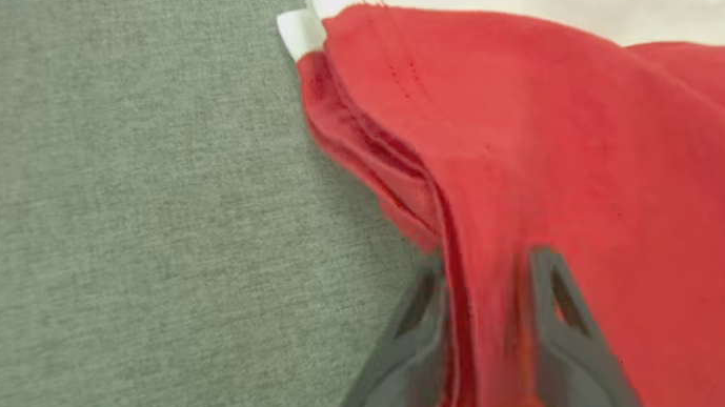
1. Can you estimate how far the spot at pixel x=610, y=12 is from the garment at x=703, y=185? (Unit: centimeters)
7.5
2. Can you estimate how far the spot at pixel x=640, y=13 is from the spot at pixel x=427, y=68? (Unit: centimeters)
9.5
3. Can you estimate how far the spot at pixel x=308, y=211 is from the spot at pixel x=193, y=150? (Unit: centimeters)
3.7
